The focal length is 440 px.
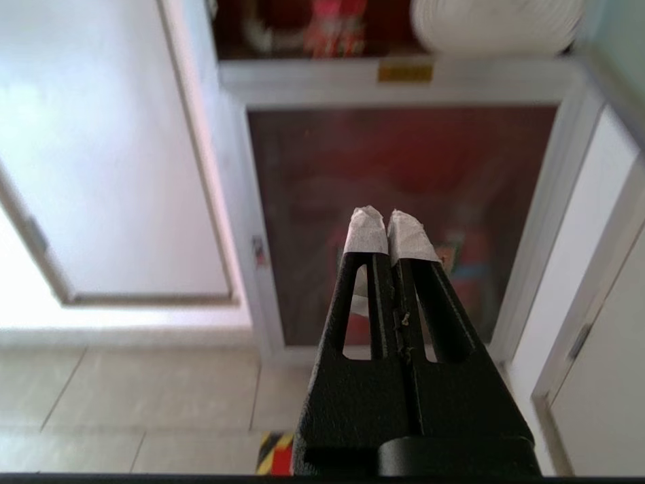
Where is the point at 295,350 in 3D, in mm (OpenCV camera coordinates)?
(-70, 297, 1222)

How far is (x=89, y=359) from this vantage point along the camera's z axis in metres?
1.511

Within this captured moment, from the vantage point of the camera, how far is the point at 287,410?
1309mm

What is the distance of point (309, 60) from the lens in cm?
73.2

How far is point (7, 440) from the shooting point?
131.4 centimetres

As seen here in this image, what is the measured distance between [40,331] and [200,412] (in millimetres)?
651

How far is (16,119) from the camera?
3.543ft

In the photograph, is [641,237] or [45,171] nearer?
[641,237]

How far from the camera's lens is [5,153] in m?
1.144

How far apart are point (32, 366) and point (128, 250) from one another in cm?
57.6

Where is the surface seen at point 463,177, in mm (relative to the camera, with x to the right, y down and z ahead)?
(274, -125, 841)

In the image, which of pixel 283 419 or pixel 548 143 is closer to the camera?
pixel 548 143

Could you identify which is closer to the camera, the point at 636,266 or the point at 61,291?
the point at 636,266

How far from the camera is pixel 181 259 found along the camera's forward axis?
4.386 feet

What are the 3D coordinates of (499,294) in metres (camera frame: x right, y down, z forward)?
(0.429, 0.125, 1.039)

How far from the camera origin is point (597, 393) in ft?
2.661

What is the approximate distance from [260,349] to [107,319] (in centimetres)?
60.1

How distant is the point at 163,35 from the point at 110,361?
1066mm

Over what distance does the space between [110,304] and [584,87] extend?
141.4cm

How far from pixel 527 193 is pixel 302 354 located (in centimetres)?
72.0

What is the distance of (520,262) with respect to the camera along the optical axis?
967mm
